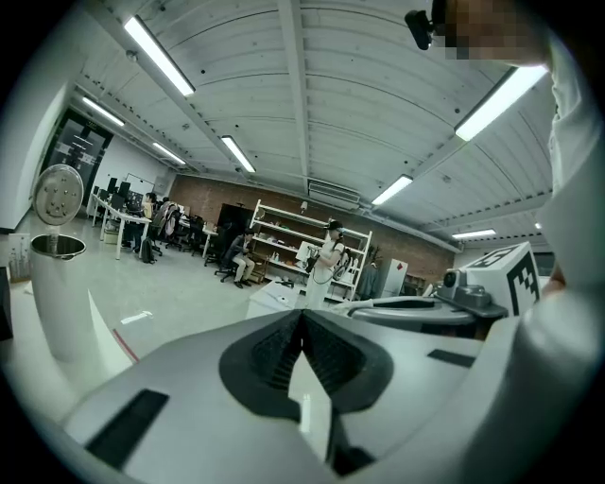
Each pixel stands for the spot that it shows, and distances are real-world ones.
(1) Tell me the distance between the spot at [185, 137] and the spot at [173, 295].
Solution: Around 11.8ft.
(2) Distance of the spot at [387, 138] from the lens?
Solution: Around 5.1ft.
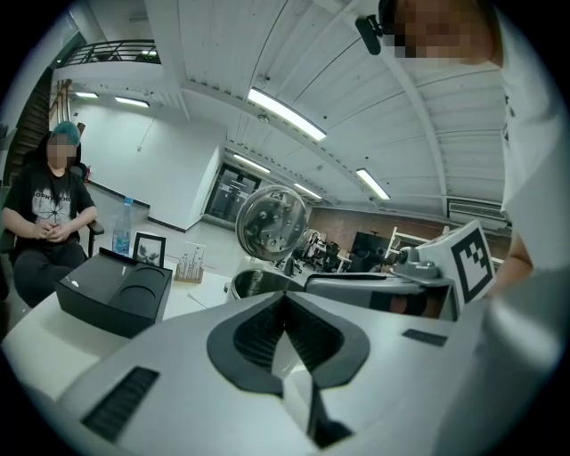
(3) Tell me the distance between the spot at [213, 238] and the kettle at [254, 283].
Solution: Around 12.5ft.
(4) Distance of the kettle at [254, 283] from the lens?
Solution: Around 0.7ft.
